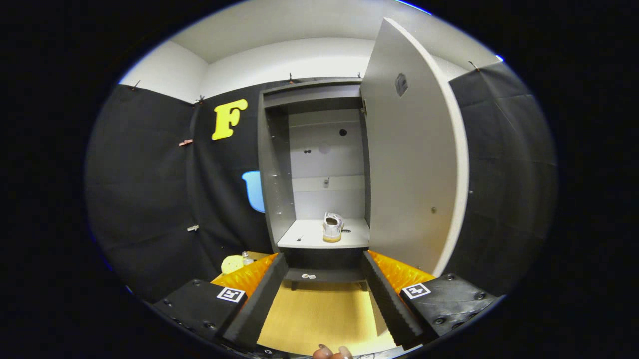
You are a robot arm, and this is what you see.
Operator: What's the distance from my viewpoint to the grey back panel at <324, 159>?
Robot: 77.1 cm
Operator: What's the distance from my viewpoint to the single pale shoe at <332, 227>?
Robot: 54.8 cm
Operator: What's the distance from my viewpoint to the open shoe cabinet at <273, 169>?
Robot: 56.7 cm
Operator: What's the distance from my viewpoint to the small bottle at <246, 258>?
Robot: 62.6 cm
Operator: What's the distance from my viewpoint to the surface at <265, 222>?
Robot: 90.7 cm
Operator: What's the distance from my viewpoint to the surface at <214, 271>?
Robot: 82.0 cm
